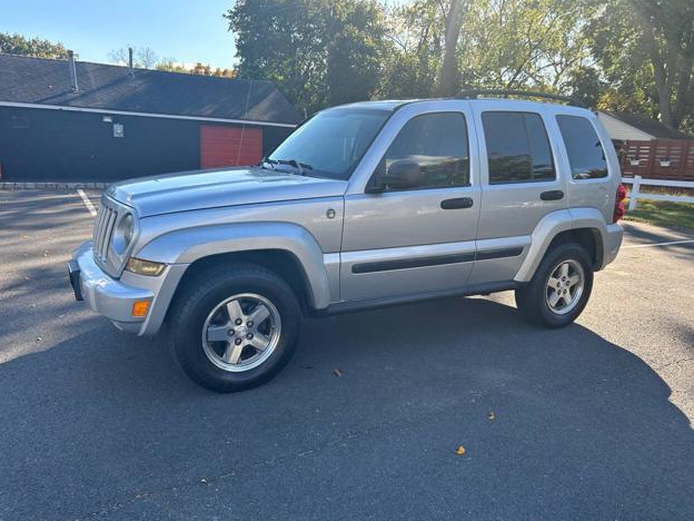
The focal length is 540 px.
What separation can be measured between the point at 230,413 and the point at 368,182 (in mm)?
1857

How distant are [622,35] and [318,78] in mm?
18678

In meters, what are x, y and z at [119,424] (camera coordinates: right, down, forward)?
(-1.38, 1.00, 3.30)

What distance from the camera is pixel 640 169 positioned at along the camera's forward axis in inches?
973

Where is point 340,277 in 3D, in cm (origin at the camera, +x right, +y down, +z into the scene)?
(-4, 13, 395)

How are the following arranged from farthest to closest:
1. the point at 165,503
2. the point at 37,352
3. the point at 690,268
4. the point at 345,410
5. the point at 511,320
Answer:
the point at 690,268
the point at 511,320
the point at 37,352
the point at 345,410
the point at 165,503

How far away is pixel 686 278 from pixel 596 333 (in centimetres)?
334

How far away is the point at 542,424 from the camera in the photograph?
11.4 ft

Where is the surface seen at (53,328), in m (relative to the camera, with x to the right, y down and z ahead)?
(-2.58, 0.60, 4.78)

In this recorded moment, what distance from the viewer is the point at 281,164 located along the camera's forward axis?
182 inches

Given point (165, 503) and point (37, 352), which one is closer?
point (165, 503)

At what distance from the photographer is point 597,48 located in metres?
36.9

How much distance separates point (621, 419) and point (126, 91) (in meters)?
23.1

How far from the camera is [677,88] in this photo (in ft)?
115

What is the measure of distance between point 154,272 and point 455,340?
2.74 m

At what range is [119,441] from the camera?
3.13 meters

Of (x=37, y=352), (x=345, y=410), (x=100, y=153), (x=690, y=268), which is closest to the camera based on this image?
(x=345, y=410)

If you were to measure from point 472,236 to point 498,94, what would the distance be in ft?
4.90

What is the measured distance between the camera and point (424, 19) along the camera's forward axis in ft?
104

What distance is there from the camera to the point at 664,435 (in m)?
3.40

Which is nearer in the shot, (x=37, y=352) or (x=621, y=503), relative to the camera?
(x=621, y=503)

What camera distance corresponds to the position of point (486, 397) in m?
3.80

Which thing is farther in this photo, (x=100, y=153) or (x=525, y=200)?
(x=100, y=153)
